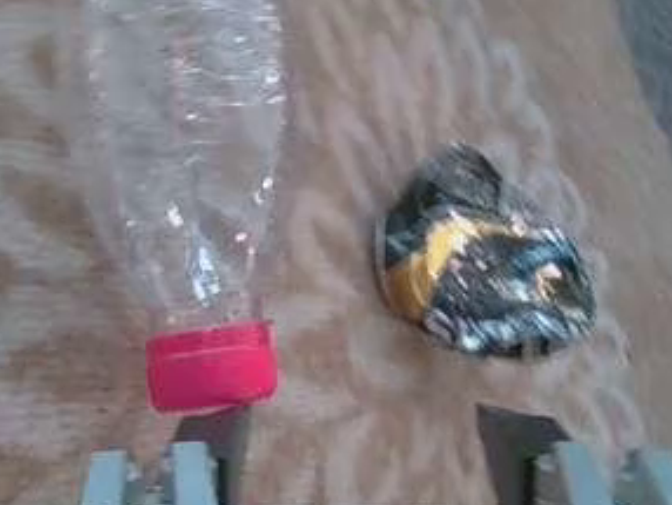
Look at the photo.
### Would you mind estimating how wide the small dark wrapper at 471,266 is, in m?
0.083 meters.

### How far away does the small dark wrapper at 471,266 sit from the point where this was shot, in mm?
354 millimeters.

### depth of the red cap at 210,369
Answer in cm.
21.4 centimeters.

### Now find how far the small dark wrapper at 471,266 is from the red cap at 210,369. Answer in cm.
16.4 centimeters.

